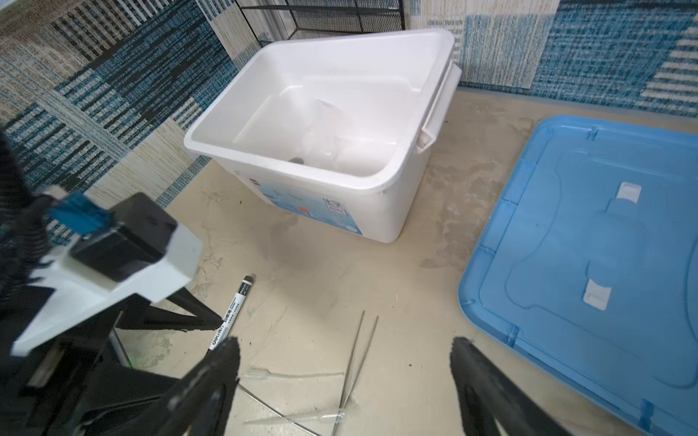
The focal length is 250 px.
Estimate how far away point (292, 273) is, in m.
0.39
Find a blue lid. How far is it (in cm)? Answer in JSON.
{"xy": [578, 285], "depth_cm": 27.3}
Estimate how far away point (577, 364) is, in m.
0.24
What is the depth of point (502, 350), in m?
0.27
